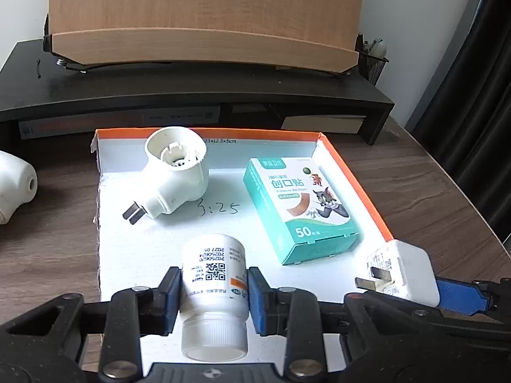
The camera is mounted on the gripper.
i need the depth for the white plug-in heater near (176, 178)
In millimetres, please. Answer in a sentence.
The white plug-in heater near (176, 178) lies at roughly 231 millimetres from the camera.
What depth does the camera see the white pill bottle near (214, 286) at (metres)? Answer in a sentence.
The white pill bottle near (214, 286) appears at a camera distance of 0.128 metres.
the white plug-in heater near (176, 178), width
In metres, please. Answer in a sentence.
The width across the white plug-in heater near (176, 178) works out to 0.054 metres.
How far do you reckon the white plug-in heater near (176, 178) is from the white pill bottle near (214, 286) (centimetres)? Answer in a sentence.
The distance separating the white plug-in heater near (176, 178) and the white pill bottle near (214, 286) is roughly 11.9 centimetres.
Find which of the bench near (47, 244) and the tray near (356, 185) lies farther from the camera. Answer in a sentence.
Of the two, the bench near (47, 244) and the tray near (356, 185), the farther is the tray.
